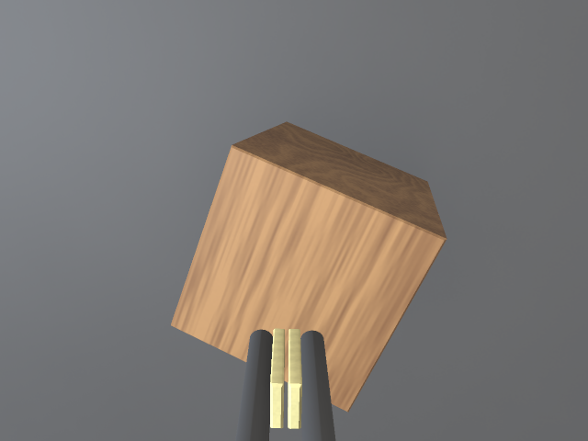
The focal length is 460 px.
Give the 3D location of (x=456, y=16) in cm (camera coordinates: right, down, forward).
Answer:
(4.7, -6.0, 13.6)

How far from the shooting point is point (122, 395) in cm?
20.6

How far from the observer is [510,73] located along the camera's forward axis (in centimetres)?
13.7

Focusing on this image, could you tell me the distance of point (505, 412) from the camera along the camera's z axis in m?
0.170

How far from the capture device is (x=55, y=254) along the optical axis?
19.0 centimetres

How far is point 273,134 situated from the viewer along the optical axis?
127mm

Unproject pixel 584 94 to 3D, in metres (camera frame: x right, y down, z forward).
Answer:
(0.084, -0.037, 0.135)

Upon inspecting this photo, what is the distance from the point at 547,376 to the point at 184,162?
0.149m

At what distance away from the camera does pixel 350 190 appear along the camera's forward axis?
0.104m

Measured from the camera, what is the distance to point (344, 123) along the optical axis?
151mm

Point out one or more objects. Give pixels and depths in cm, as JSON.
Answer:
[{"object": "block", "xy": [310, 252], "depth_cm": 10.4}]

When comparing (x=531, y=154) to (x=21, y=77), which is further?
(x=21, y=77)

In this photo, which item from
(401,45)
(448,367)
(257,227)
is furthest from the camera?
(448,367)

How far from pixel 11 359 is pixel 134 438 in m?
0.070

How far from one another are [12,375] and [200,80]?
17.3cm

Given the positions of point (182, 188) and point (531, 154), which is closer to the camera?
point (531, 154)

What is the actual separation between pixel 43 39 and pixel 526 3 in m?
0.160

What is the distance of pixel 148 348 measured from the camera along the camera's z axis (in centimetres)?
19.5
